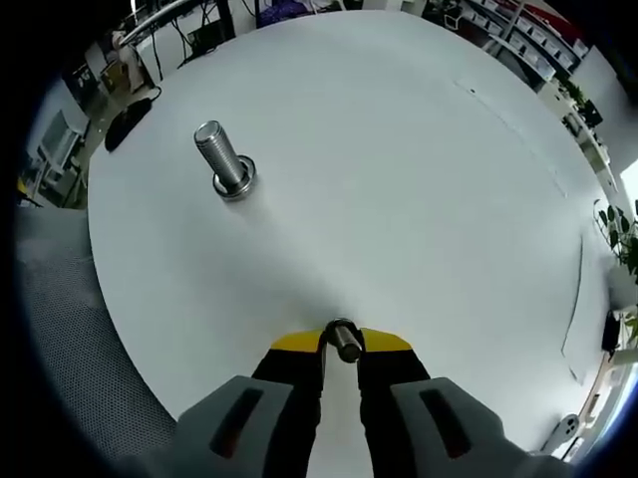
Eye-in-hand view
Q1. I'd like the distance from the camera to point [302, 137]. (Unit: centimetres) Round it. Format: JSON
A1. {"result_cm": 17}

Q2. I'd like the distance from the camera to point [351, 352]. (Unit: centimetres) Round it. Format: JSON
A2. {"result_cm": 8}

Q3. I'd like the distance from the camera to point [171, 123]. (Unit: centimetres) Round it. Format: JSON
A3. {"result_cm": 18}

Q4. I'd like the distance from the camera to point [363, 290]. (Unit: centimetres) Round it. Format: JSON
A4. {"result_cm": 14}

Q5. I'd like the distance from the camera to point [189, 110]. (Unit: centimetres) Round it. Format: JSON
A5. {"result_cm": 19}

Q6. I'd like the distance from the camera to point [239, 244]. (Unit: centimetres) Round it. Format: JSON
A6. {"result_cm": 14}

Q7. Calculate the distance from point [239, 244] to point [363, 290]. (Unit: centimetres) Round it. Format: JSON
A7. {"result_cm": 9}

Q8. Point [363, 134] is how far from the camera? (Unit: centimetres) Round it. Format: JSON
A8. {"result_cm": 18}

